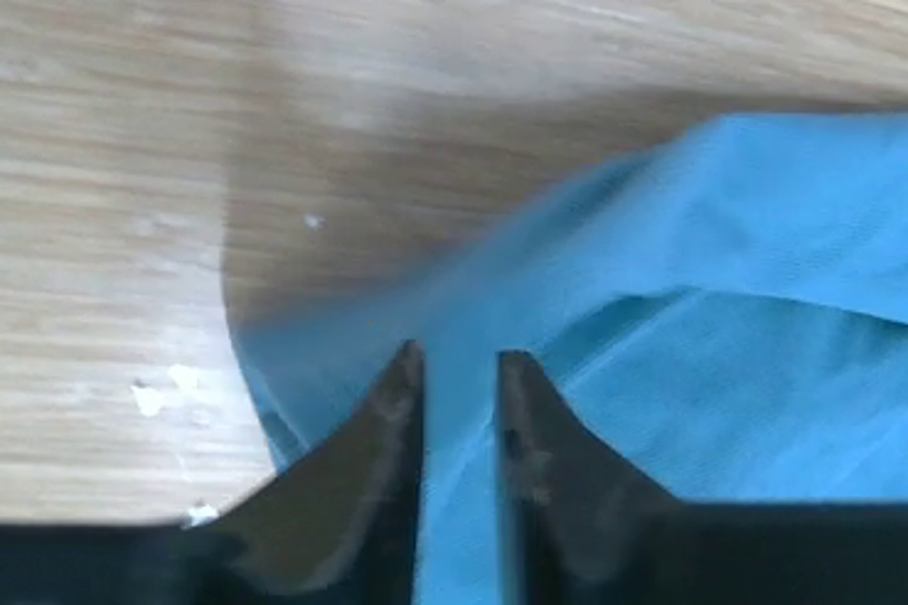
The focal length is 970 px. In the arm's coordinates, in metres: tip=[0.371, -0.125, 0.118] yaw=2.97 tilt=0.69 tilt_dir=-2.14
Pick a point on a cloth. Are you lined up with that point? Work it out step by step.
Cloth: at (783, 303)
Going straight down, the gripper lands at: (343, 220)
Gap right in the picture ≈ 0.125 m
Gap up in the picture ≈ -0.032 m
Picture right, in the arm's axes = (cos(yaw), sin(yaw)) = (cos(2.97), sin(2.97)) = (-0.985, 0.171)
Picture up, in the arm's axes = (-sin(yaw), cos(yaw)) = (-0.171, -0.985)
Move = gap right · picture right + gap up · picture up = 0.125 · (-0.985, 0.171) + (-0.032) · (-0.171, -0.985) = (-0.118, 0.053) m
Goal = tip + move = (0.371, -0.125) + (-0.118, 0.053) = (0.253, -0.072) m
Length of the move = √((-0.118)² + 0.053²) = 0.129 m
Lined up (within 0.02 m)? 0.129 ≥ 0.02, so no
